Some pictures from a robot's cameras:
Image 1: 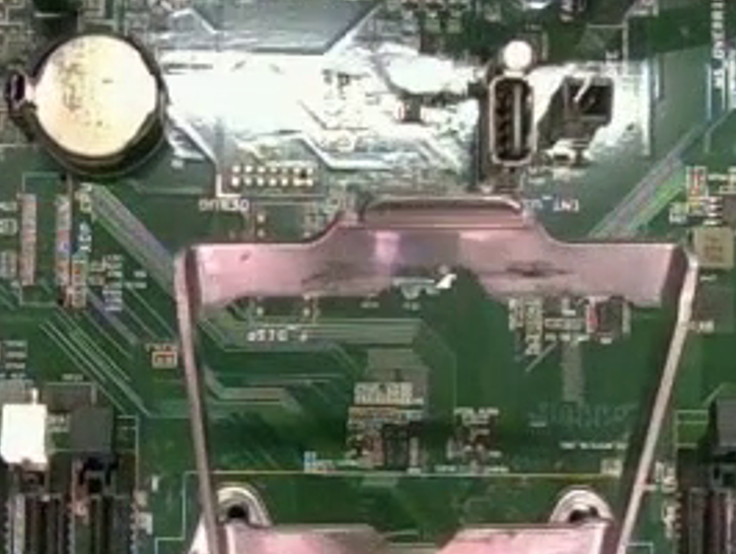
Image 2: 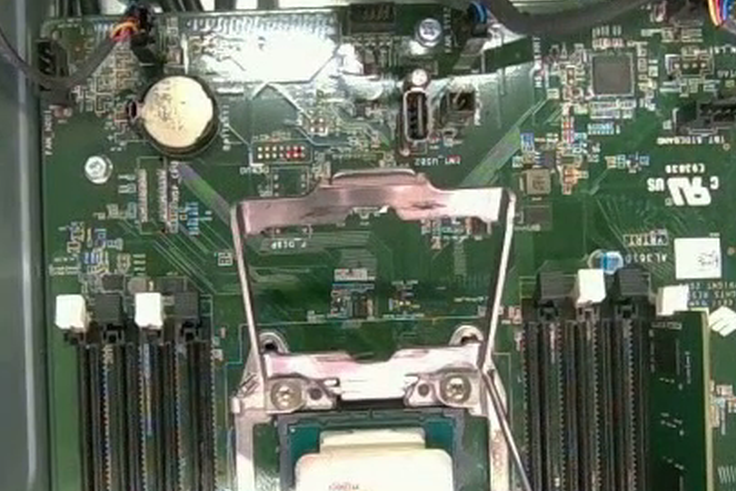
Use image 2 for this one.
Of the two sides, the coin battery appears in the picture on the left.
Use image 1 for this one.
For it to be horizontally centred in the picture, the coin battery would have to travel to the right.
